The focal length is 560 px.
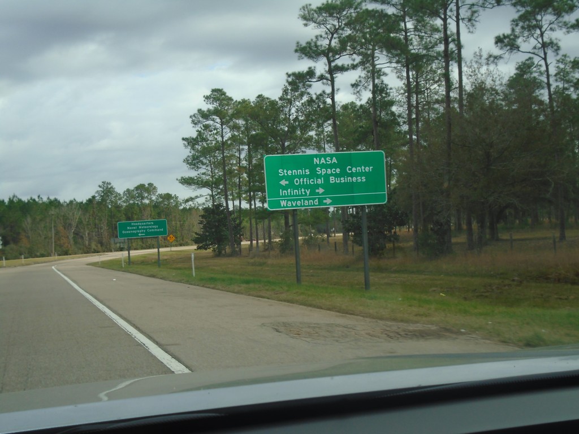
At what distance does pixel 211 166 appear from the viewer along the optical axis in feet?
217

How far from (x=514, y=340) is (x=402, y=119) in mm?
37838

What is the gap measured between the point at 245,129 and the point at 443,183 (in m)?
29.6

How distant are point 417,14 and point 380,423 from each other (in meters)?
35.0

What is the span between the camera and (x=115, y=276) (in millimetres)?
35156

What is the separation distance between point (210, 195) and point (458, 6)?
42385mm

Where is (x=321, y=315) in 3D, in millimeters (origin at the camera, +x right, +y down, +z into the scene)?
(755, 2318, 13195)

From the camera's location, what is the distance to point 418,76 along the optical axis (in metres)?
43.7

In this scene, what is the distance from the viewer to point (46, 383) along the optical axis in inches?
278

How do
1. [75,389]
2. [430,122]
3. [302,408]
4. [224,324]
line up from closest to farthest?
1. [302,408]
2. [75,389]
3. [224,324]
4. [430,122]

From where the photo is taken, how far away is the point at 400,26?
3666cm

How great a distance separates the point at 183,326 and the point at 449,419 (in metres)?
9.28

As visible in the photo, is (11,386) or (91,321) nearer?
(11,386)

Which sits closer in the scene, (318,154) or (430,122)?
(318,154)

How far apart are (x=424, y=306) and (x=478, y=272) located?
13.4m

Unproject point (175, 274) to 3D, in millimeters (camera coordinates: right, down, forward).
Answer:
(-6792, 3404, 33125)

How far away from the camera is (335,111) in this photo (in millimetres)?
45031

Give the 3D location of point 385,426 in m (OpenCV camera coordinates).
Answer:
(0.49, 1.07, 2.84)

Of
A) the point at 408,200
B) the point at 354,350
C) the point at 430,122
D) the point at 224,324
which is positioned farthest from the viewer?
the point at 408,200

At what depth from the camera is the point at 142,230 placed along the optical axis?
181 feet

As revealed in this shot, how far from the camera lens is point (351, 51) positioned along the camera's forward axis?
4147 cm

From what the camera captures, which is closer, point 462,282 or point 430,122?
point 462,282

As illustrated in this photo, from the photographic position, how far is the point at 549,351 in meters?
4.41
